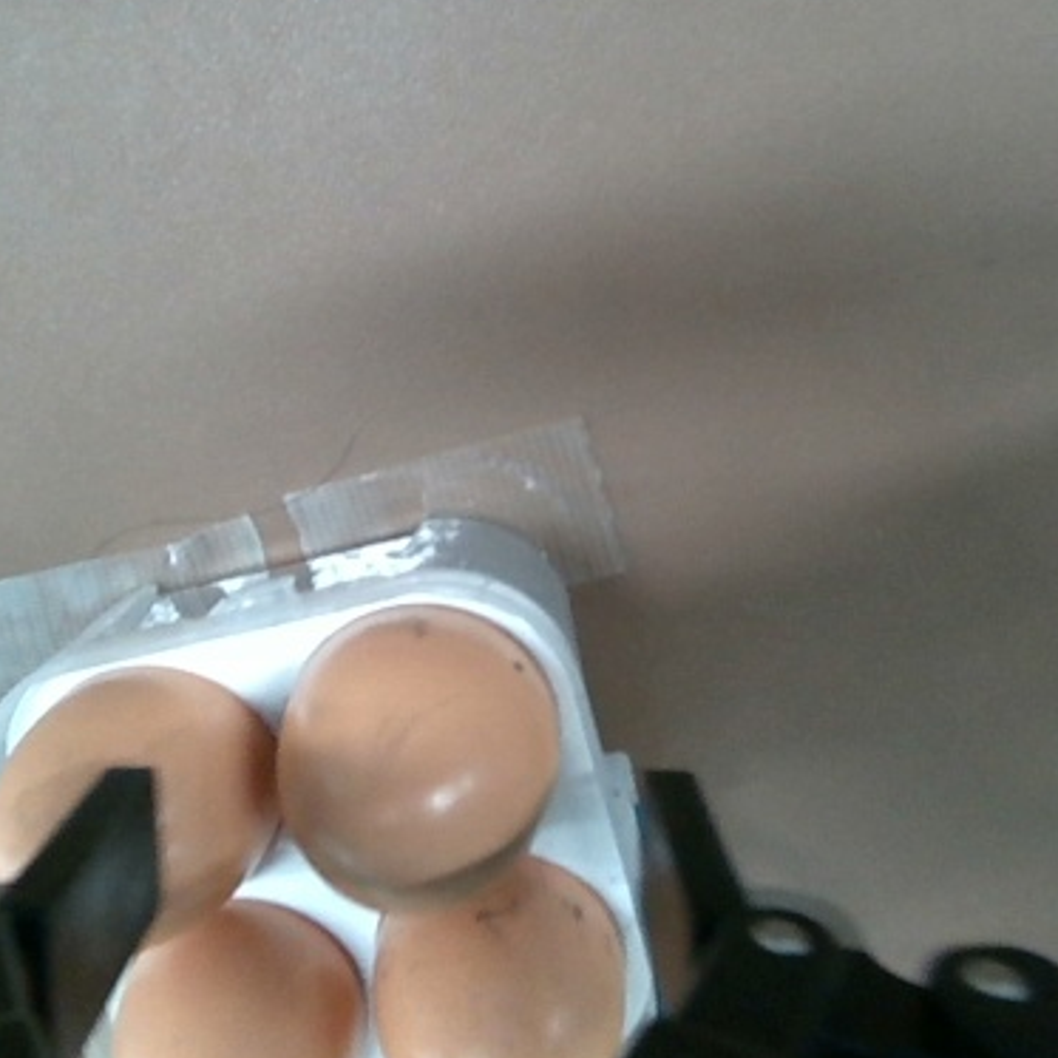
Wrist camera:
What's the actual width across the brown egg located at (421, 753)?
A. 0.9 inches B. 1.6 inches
B

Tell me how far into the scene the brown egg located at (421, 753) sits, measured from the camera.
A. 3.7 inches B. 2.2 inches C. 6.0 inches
C

